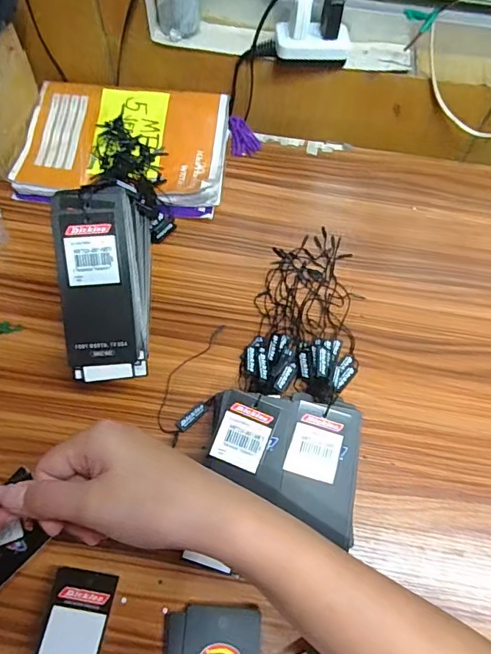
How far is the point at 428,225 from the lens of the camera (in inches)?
18.00

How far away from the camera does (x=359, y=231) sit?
448 millimetres

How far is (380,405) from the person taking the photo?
1.182 ft

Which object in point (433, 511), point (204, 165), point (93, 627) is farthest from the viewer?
point (204, 165)

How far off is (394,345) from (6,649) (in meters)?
0.363

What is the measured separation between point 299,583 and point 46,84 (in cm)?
53.7

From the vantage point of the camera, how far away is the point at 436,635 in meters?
0.214

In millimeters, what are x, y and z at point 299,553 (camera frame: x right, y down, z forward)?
(26, 109, 206)

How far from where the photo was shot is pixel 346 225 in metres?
0.451

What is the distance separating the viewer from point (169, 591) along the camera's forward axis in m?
0.292

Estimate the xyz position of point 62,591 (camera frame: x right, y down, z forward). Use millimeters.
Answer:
(-116, 168, 271)

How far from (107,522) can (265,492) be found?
12.7 cm

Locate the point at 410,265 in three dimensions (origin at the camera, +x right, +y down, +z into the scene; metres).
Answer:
(0.160, -0.059, 0.431)

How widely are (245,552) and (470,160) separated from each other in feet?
1.671

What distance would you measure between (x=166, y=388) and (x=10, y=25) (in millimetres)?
363

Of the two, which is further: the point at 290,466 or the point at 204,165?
the point at 204,165

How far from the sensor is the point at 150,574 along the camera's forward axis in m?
0.296

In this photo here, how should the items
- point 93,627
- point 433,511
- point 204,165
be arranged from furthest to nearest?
point 204,165 > point 433,511 > point 93,627

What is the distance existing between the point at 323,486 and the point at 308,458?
0.88 inches

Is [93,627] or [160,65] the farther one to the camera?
[160,65]

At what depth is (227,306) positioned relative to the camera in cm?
39.9

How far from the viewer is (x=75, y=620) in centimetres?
26.4

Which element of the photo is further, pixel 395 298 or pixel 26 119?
pixel 26 119
